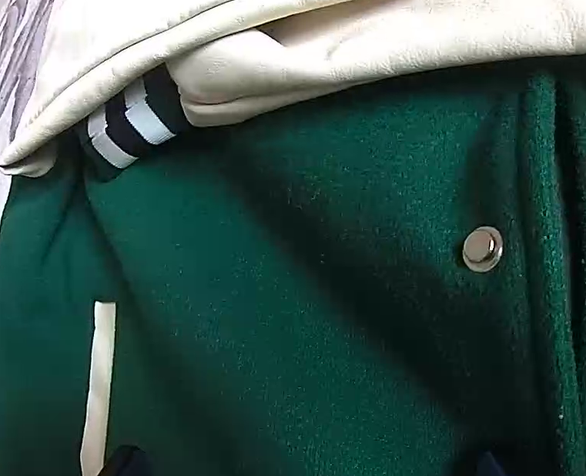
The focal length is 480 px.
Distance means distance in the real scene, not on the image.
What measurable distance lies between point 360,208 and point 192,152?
0.088 meters

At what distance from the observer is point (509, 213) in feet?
0.347

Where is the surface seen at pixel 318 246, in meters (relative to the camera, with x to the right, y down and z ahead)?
(0.008, 0.003, 0.140)

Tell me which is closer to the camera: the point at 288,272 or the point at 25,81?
the point at 288,272

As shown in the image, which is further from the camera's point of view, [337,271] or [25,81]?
[25,81]

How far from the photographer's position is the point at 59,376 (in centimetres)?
19.7

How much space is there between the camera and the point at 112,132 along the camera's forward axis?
190mm

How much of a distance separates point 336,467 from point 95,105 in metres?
0.168

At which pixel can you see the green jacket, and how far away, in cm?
[343, 375], 12.7 cm

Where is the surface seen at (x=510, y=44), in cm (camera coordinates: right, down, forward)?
(5.7, -5.4, 11.0)

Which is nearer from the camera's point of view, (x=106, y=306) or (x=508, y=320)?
(x=508, y=320)

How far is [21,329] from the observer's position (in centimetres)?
20.9

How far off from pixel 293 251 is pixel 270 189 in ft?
0.077

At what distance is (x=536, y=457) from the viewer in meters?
0.092

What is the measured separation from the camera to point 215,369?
146 mm

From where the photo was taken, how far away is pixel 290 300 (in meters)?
0.143

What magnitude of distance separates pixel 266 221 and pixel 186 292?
0.125ft

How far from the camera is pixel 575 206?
0.334 ft
